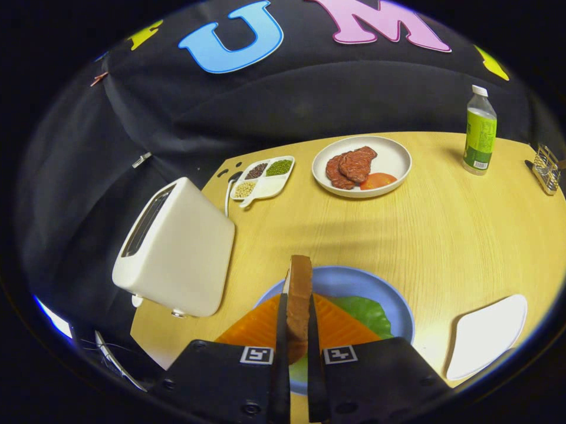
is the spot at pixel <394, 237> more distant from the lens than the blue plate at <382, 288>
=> yes
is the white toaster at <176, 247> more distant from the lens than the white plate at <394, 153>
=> no
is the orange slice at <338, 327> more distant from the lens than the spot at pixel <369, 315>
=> no
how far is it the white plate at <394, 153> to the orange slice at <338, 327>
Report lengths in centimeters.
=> About 41.0 cm, straight-line.
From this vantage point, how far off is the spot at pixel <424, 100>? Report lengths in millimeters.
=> The camera is 332 mm from the spot at pixel <424, 100>.
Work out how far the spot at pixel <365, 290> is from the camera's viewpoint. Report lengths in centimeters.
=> Its depth is about 19.7 cm.
